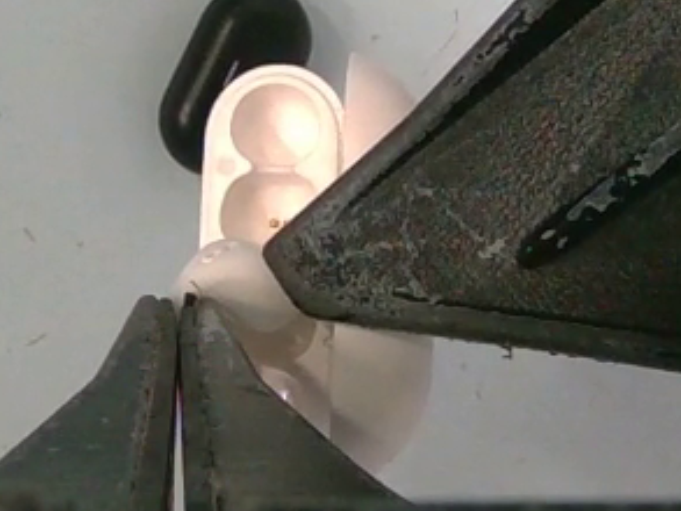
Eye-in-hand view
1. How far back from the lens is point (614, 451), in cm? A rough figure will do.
48 centimetres, roughly.
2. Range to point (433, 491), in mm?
Estimated at 438 millimetres.
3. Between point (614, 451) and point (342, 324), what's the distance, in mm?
They're about 366 millimetres apart.
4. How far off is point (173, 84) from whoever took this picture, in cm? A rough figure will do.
Looks like 32 centimetres.
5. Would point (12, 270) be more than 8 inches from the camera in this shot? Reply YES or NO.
YES
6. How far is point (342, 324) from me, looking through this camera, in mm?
About 145 millimetres from the camera.
